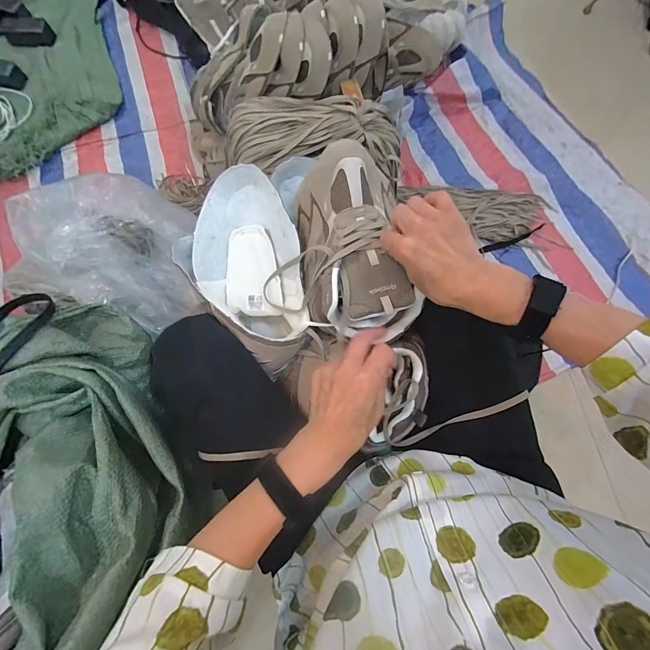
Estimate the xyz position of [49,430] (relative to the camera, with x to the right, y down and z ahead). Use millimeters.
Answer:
(-299, 114, 369)

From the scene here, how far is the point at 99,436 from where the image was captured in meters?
0.373

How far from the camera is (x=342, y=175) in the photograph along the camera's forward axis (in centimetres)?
40.5

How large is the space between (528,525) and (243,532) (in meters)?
0.236

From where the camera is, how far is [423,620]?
0.246 m

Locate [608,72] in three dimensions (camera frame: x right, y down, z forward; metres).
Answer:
(0.948, -0.844, 1.136)

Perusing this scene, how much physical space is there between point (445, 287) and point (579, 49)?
1.423 meters

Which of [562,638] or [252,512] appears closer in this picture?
[562,638]

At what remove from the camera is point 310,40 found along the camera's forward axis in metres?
0.561

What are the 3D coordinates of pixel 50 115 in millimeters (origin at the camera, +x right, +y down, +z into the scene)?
(-755, -576, 933)

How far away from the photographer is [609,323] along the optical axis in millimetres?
272

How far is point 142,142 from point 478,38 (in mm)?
1014

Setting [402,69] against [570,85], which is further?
[570,85]

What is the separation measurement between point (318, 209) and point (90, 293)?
402 millimetres

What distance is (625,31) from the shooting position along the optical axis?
1.053 metres

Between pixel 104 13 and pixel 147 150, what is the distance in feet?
1.583

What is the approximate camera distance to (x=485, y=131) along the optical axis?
96.3 centimetres

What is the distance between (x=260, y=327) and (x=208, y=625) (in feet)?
1.196

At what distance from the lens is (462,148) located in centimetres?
96.7

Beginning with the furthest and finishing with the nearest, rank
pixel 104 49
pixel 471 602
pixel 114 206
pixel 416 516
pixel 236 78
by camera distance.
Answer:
1. pixel 104 49
2. pixel 236 78
3. pixel 114 206
4. pixel 416 516
5. pixel 471 602

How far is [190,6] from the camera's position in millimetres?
621

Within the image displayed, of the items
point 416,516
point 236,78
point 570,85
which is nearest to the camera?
point 416,516
